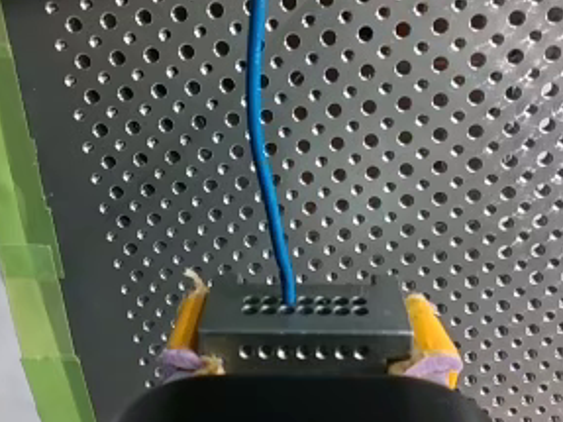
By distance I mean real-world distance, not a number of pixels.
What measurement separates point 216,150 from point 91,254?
0.378 feet

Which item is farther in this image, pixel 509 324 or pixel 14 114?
pixel 509 324

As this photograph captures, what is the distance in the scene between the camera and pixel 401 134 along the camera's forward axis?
0.351 m

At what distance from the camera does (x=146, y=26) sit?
334 millimetres

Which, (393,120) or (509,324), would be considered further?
(509,324)

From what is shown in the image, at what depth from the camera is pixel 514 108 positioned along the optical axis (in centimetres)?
33.6

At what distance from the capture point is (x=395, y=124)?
13.58 inches

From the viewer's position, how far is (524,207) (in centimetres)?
36.2

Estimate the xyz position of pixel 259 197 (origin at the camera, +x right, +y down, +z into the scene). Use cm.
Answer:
(-1.4, -0.9, 37.4)

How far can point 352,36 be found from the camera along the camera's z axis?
327 millimetres

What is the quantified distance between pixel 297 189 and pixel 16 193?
0.587 feet

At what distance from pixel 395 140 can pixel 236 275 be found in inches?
5.41

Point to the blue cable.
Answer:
(259, 159)

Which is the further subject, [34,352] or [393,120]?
[34,352]

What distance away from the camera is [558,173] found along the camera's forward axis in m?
0.352

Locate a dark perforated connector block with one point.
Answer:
(303, 328)

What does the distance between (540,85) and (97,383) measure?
14.26 inches

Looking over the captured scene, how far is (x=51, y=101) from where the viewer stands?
1.169 ft

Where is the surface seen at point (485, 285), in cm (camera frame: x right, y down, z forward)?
(13.4, 4.9, 38.3)
